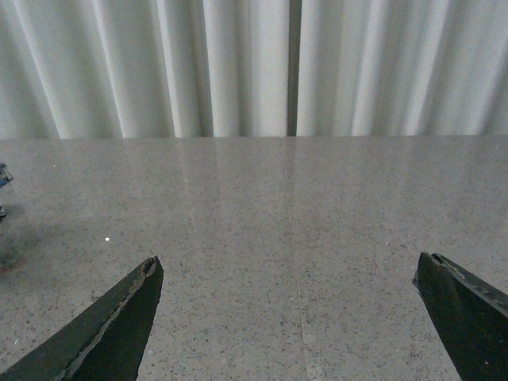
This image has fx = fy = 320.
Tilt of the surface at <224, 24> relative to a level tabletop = 90 degrees
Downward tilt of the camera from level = 30 degrees
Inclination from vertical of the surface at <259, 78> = 2 degrees
